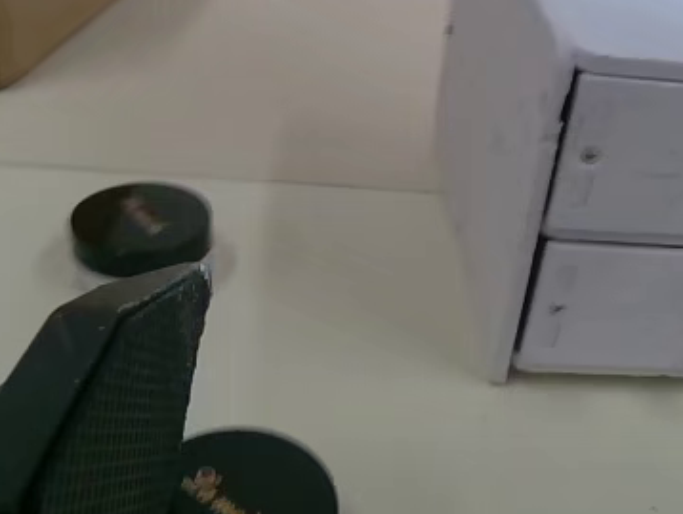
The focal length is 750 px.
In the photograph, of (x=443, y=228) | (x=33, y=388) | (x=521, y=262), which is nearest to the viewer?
(x=33, y=388)

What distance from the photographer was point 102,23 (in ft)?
1.85

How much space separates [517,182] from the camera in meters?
0.23

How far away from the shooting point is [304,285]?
1.010ft

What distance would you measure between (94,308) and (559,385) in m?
0.21

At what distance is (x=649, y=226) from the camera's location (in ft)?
0.72

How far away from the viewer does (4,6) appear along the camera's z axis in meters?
0.43

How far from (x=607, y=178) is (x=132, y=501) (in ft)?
0.56

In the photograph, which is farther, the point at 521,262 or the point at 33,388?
the point at 521,262

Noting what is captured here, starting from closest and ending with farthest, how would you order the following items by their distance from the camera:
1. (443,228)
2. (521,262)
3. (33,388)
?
(33,388), (521,262), (443,228)

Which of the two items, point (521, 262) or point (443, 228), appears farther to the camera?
point (443, 228)

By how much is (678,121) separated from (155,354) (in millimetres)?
171

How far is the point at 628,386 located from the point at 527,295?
56mm

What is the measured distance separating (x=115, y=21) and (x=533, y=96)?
1.451ft

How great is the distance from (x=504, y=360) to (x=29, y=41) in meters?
0.37

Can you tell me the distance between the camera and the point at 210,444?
199 mm

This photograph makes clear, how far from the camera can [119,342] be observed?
73 millimetres

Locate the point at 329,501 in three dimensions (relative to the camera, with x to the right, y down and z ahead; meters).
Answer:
(-0.003, 0.059, 0.187)

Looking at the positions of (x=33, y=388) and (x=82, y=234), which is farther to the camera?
(x=82, y=234)

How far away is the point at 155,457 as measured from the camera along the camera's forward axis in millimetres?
81

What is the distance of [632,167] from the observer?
0.682 ft

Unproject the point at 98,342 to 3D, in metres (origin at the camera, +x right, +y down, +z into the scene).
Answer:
(-0.022, 0.008, 0.072)

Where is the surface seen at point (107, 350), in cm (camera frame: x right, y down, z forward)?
(-2.1, 0.8, 7.1)
